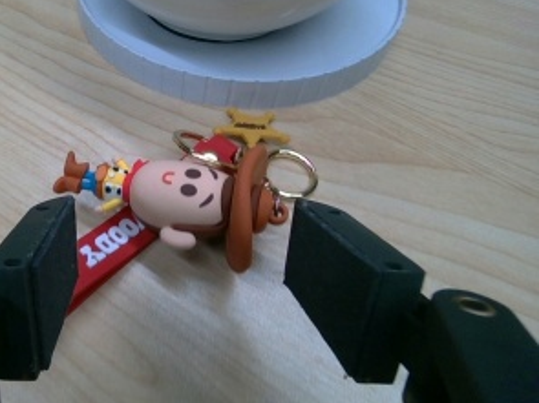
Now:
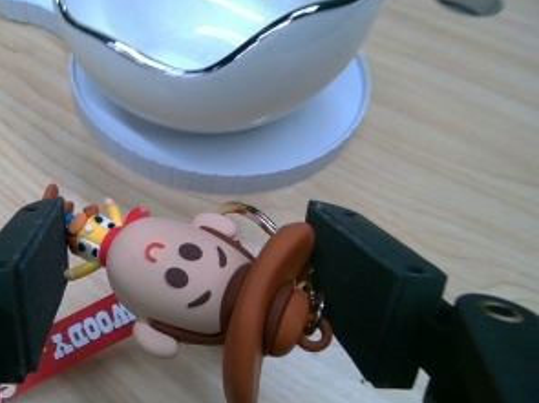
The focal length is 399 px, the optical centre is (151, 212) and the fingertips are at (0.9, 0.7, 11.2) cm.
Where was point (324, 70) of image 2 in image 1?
out of view
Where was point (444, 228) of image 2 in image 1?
[507, 126]
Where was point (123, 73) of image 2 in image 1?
out of view
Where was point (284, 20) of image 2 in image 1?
out of view
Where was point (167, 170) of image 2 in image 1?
[200, 81]
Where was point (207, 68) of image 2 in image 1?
out of view
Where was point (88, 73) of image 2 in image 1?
out of view
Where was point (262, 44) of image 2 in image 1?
out of view
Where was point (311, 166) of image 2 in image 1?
[357, 70]
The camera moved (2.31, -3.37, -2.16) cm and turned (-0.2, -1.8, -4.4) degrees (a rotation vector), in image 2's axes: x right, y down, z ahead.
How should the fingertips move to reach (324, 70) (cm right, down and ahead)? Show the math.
Same point in image 1: out of view, so can't triangulate
Depth by eye ≈ 14.5 cm
Right of the camera = (x - centre x) × depth / focal length = (324 - 151) × 14.5 / 399 = 6.3 cm
Down from the camera = (y - centre y) × depth / focal length = (70 - 212) × 14.5 / 399 = -5.2 cm
From the fingertips = (right, down, depth) - fingertips = (6.3, -5.2, 14.5) - (0.9, 0.7, 11.2) = (5.4, -5.9, 3.3) cm
Between the fingers? no
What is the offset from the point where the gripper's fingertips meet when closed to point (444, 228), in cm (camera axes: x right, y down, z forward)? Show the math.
Same point in image 1: (507, 126)
Lens distortion: small
Corrected for the turn = (507, 126) rotated by (0.2, 1.8, 4.4) degrees = (536, 151)
Disparity in x = 536 - 444 = 92 px
Pixels from centre = 536 - 151 = 385 px
Depth = (focal length × move right - pixels from centre × move ahead) / disparity = (399 × 2.31 - 385 × (-2.16)) / 92 = (921.69 - (-831.6)) / 92 = 1753.29 / 92 = 19.1 cm
Right of the camera ≈ 14.3 cm
Down from the camera ≈ 0.8 cm
From the fingertips = (right, down, depth) - fingertips = (14.3, 0.8, 19.1) - (0.9, 0.7, 11.2) = (13.4, 0.1, 7.9) cm
Between the fingers? no
